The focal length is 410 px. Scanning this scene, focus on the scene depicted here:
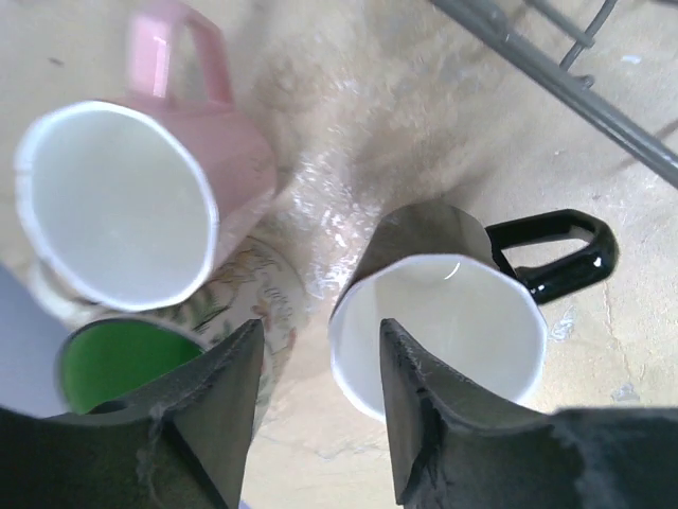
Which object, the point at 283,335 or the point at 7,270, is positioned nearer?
the point at 283,335

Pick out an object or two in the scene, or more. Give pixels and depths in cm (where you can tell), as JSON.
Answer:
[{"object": "black mug", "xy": [444, 318]}, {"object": "pale pink mug", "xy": [137, 202], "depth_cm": 19.0}]

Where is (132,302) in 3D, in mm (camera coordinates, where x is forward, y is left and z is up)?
(173, 89, -19)

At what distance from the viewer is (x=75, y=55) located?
0.811 ft

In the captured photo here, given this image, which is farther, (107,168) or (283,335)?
(283,335)

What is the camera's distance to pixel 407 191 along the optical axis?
25.0 centimetres

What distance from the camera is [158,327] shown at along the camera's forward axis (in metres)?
0.179

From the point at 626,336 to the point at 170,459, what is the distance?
0.960 ft

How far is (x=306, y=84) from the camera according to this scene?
234 millimetres

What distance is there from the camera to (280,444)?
13.89 inches

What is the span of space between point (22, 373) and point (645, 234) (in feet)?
1.524

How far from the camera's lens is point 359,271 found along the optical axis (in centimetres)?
16.3

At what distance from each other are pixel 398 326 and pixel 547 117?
6.40 inches

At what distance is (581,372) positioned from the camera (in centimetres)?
28.1

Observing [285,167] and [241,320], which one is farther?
[285,167]

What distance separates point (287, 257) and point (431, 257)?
0.496 ft

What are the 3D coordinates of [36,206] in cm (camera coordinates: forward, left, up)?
(16.4, 12.4, 2.1)

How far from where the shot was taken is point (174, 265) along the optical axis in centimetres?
17.3
